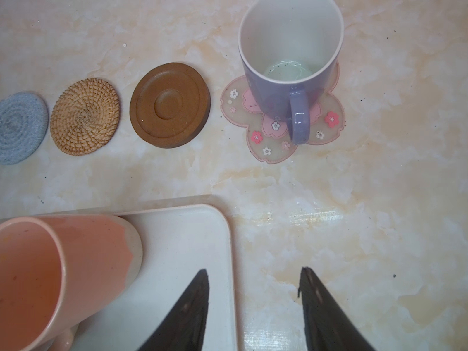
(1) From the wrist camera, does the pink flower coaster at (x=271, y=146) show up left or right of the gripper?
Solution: right
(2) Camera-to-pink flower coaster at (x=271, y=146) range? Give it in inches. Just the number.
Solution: 9.4
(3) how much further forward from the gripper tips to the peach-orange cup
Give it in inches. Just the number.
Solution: 3.0
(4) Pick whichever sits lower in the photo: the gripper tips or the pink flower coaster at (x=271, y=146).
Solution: the gripper tips
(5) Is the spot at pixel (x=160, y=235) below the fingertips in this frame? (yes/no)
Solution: no
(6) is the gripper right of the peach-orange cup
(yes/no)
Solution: yes
